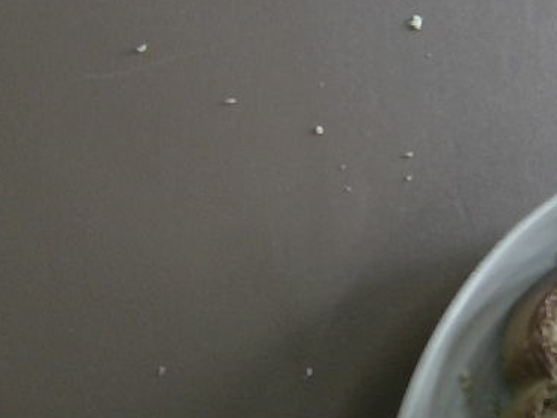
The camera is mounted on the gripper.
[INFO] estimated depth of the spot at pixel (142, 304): 16.3 cm
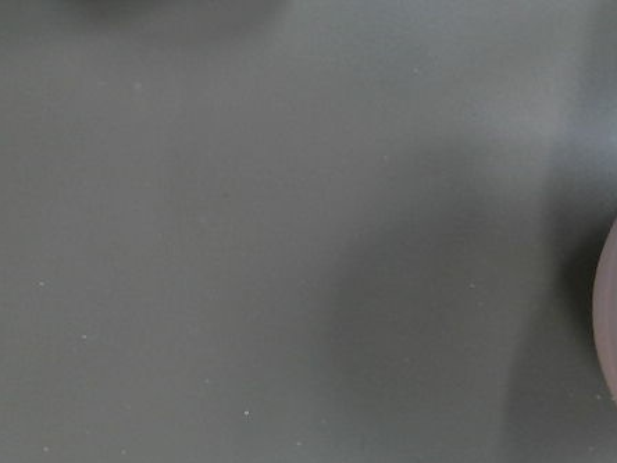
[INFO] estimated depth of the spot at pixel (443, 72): 35.1 cm
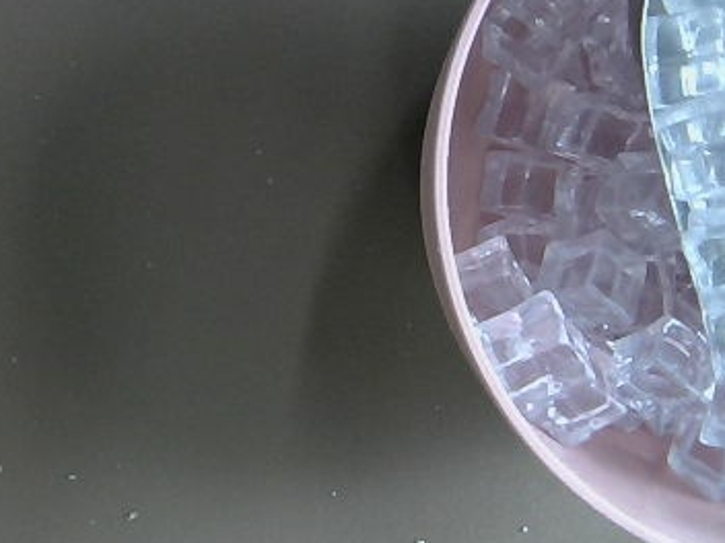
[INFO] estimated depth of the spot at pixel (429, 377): 33.6 cm
